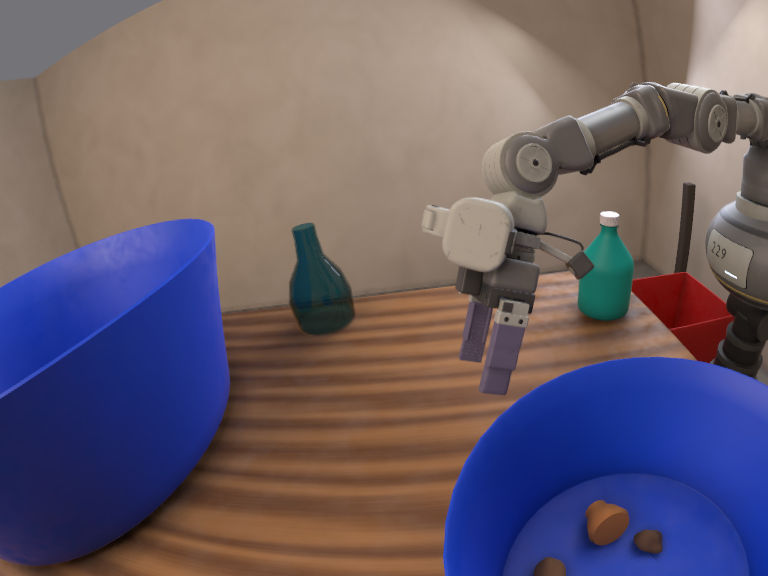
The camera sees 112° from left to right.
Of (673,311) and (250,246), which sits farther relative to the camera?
(250,246)

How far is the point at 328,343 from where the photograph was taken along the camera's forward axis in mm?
708

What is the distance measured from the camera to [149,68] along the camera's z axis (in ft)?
6.88

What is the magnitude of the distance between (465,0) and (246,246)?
2.19 metres

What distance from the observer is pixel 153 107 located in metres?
2.23

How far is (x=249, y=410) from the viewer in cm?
56.4

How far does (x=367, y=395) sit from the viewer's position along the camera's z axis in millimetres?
561

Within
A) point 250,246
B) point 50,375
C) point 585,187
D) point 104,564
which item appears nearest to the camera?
point 50,375

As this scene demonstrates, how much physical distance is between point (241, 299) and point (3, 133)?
245.1cm

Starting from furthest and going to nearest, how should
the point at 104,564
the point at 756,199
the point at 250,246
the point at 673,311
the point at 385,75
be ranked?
1. the point at 250,246
2. the point at 385,75
3. the point at 673,311
4. the point at 756,199
5. the point at 104,564

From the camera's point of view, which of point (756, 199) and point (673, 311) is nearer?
point (756, 199)

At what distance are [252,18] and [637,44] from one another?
2.51m

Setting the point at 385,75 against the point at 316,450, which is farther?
the point at 385,75

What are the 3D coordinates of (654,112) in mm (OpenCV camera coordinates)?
(332, -215, 369)

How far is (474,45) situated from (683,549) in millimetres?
2473

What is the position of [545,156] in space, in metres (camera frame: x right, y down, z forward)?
(0.163, -0.133, 0.360)

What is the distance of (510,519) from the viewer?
30.2 cm

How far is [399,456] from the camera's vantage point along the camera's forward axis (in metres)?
0.45

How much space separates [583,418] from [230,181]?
2598mm

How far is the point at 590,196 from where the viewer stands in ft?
7.77

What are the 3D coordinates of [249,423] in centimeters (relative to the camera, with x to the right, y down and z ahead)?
(-19.9, 20.1, 53.7)

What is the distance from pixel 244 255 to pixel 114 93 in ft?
5.36

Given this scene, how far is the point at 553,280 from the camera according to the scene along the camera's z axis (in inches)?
30.63
